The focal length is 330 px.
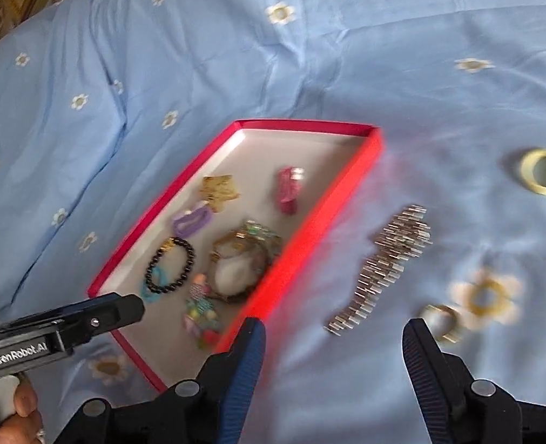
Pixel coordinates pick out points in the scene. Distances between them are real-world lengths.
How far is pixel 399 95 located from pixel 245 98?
1.000ft

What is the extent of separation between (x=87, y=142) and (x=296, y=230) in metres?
0.73

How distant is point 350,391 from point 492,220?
15.0 centimetres

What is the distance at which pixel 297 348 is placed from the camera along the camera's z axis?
0.658 feet

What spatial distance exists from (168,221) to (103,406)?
13.20 inches

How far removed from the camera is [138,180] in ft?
1.86

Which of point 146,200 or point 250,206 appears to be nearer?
point 250,206

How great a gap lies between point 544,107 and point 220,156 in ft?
1.24

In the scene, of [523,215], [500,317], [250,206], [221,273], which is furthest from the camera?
[250,206]

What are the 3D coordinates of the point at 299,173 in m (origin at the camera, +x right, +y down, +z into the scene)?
(0.026, -0.049, 0.330)

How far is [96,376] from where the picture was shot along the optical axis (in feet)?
0.86

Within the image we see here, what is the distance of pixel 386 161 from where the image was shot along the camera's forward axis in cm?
29.3

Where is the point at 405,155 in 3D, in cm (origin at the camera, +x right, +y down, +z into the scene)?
(12.0, -6.3, 28.4)

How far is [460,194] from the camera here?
0.22m

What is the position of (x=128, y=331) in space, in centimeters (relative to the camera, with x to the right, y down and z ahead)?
(-14.9, 10.5, 29.8)

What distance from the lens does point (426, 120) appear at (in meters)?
0.29

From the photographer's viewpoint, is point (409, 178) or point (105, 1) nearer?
point (409, 178)

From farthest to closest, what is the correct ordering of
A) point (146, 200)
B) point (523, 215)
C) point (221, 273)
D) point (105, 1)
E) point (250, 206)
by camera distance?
point (105, 1), point (146, 200), point (250, 206), point (221, 273), point (523, 215)

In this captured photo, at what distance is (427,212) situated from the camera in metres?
0.23

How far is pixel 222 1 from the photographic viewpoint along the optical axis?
0.52 metres

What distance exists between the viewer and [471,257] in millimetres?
186

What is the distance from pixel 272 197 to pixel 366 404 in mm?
220

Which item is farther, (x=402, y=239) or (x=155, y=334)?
(x=155, y=334)
